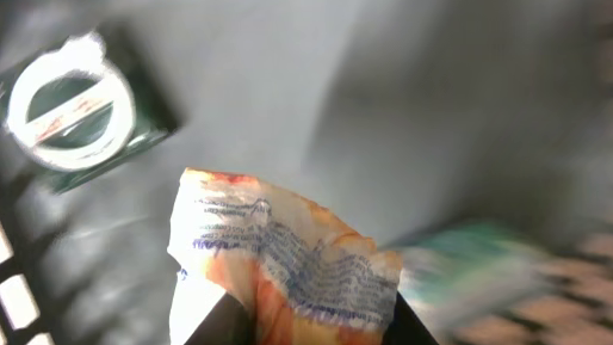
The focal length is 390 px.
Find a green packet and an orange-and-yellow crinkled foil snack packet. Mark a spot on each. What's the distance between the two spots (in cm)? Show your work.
Green packet: pixel (74, 100), depth ≈ 19.0 cm
Orange-and-yellow crinkled foil snack packet: pixel (261, 247), depth ≈ 7.8 cm
Gap in the image plane ≈ 11.5 cm
Depth gap = 19.0 - 7.8 = 11.2 cm
Total distance = √(gap in the image plane² + depth gap²) = √(11.5² + 11.2²) = 16.1 cm
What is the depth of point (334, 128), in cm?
22.9
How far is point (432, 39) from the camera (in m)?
0.23
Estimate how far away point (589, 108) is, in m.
0.24
